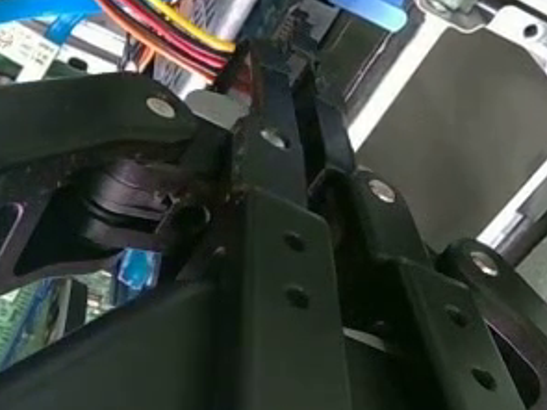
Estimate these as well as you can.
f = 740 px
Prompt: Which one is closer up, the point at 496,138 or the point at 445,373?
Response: the point at 445,373

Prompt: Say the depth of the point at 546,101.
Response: 18.8 cm

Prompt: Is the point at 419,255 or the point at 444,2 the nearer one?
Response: the point at 419,255

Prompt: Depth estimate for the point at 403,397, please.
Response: 8.8 cm

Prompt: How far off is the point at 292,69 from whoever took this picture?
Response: 15.6 cm

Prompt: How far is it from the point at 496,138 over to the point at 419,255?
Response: 10.5 cm

